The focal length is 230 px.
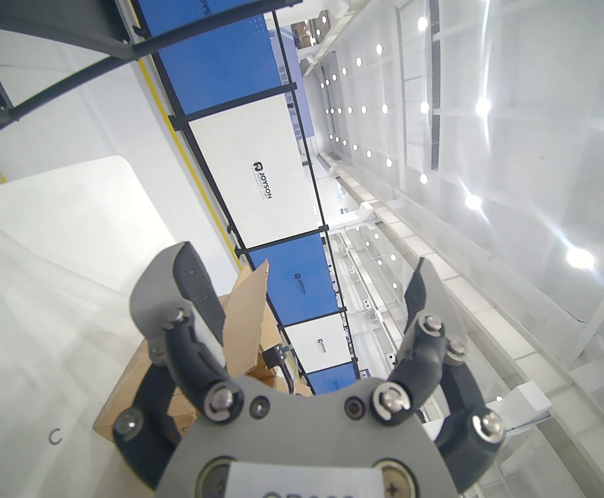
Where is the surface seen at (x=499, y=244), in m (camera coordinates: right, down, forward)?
(6.429, -0.149, 7.335)

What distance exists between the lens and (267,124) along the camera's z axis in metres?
2.114

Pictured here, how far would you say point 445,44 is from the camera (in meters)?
6.790

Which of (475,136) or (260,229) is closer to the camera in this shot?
(260,229)

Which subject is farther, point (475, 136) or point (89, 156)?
point (475, 136)

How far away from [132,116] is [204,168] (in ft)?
2.577

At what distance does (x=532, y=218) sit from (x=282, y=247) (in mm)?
7696

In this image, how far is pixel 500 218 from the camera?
7.087m

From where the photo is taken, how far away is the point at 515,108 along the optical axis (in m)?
5.713

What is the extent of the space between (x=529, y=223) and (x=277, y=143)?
802.7 cm

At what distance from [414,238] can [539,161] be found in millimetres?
5042

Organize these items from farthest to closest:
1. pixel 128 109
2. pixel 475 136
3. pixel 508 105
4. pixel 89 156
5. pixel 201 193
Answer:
pixel 475 136 → pixel 508 105 → pixel 201 193 → pixel 128 109 → pixel 89 156

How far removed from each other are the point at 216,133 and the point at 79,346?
2257 millimetres

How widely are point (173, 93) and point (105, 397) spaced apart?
2410mm

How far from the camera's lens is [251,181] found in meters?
2.380

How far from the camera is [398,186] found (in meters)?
10.743

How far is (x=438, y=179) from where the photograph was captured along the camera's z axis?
8.823m

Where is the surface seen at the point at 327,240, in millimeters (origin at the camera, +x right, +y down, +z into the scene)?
(249, -105, 2848)

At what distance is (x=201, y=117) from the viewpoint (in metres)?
2.018

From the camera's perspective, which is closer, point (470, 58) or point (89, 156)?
point (89, 156)

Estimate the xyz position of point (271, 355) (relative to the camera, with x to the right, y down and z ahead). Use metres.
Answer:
(-0.070, 0.206, 0.430)

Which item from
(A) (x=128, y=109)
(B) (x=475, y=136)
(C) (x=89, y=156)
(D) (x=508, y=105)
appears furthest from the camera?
(B) (x=475, y=136)

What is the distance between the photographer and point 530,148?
5761 mm
